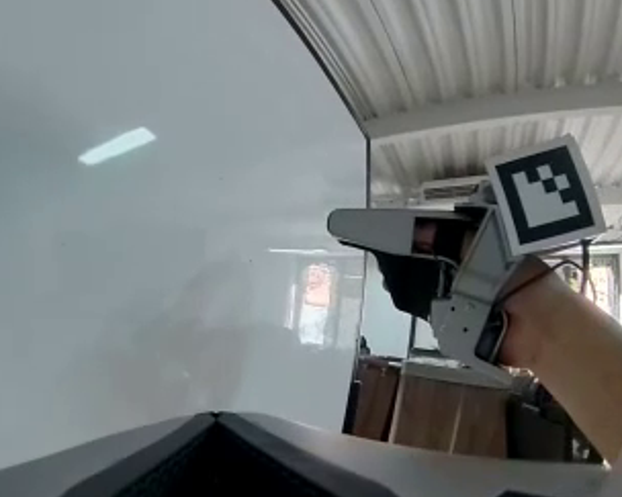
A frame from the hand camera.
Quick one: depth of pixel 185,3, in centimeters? Maybe 24.4 cm.
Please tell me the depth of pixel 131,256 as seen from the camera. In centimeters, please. The camera is 19.5 cm from pixel 131,256.
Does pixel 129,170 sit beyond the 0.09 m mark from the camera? yes
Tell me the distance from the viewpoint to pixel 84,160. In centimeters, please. It's about 16.2 cm away.
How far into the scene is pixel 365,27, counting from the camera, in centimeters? The depth is 168.5 cm.
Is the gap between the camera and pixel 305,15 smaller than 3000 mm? yes
